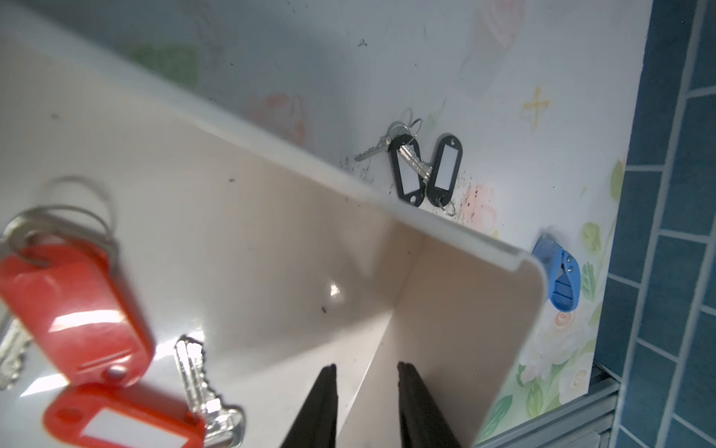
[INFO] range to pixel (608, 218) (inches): 10
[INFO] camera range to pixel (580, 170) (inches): 9
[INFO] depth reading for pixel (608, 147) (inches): 9
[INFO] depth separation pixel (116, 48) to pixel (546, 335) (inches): 6
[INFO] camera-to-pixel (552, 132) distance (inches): 8
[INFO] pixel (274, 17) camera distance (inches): 5
